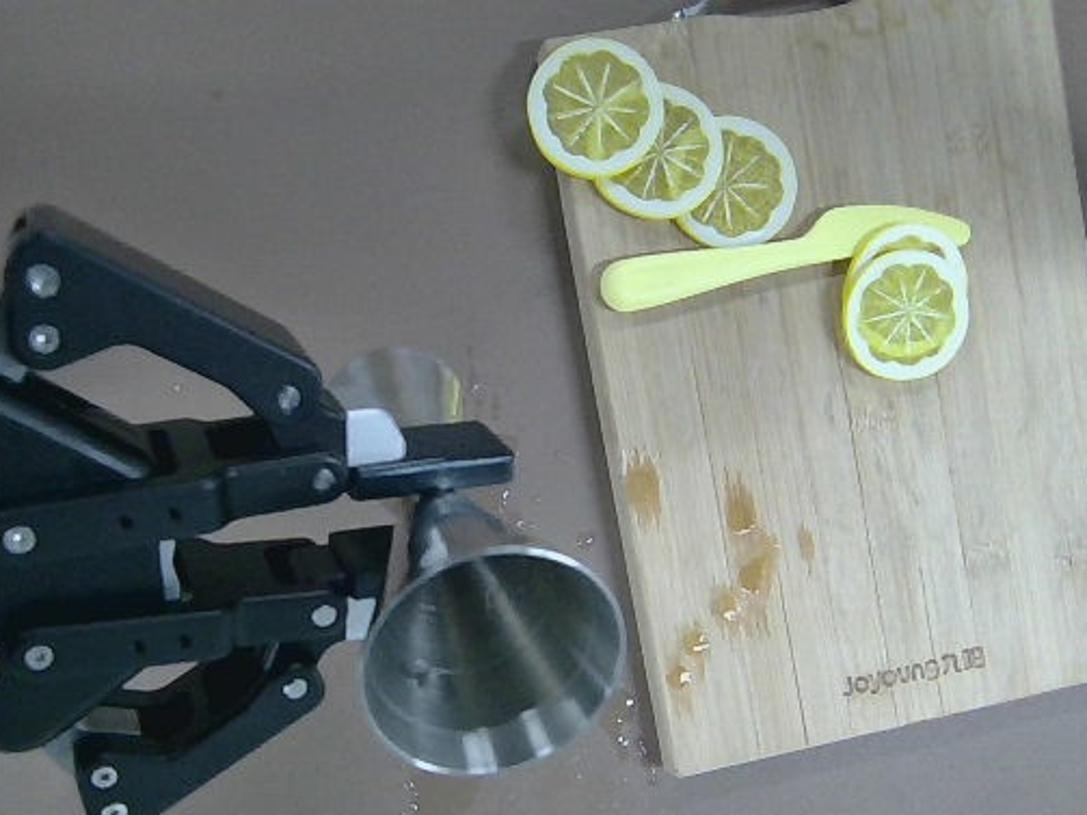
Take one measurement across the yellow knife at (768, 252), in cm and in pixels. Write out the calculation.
True span ≈ 16.2 cm
Endpoints: (602, 286), (945, 216)
Apparent span = √((945 - 602)² + (286 - 216)²) = 350 px
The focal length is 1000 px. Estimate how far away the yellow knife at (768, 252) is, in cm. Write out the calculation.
Distance = focal length × true span / apparent span = 1000 × 16.2 / 350 = 46.3 cm
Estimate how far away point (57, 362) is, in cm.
17.7
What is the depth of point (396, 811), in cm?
44.9
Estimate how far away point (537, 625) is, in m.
0.193
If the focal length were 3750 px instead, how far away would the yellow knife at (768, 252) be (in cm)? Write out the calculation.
Distance = focal length × true span / apparent span = 3750 × 16.2 / 350 = 173.6 cm
